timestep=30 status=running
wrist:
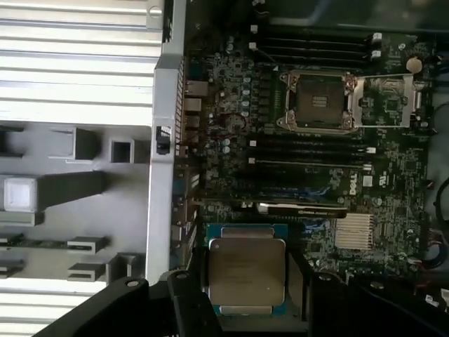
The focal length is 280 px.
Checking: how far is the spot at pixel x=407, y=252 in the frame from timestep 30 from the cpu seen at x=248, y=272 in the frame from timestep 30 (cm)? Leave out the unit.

29.9

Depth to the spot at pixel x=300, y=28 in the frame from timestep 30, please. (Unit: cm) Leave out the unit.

34.0

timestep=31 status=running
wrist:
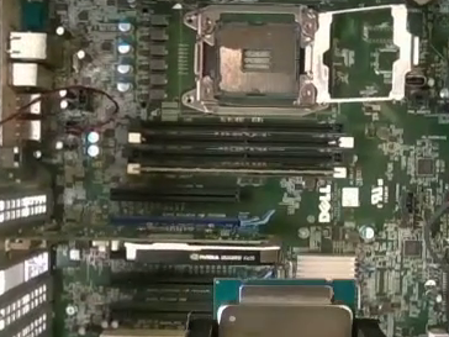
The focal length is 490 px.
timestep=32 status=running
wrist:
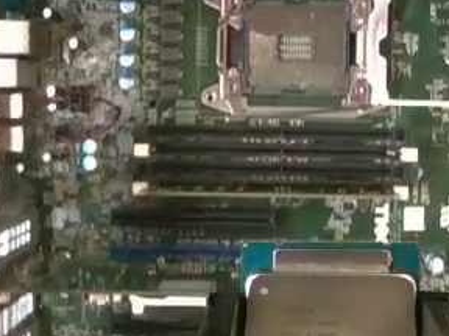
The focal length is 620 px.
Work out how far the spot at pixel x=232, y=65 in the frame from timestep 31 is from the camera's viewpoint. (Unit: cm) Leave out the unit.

34.4

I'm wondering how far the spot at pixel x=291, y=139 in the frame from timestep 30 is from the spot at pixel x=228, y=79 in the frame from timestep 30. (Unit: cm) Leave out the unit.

10.7

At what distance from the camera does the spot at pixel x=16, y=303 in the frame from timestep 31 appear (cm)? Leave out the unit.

29.6

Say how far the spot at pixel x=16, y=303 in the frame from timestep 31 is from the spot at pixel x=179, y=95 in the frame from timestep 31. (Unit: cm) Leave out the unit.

17.0

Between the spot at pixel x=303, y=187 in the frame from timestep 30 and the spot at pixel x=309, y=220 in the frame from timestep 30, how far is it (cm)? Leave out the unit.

4.2

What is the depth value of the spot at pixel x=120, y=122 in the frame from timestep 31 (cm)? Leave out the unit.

34.8

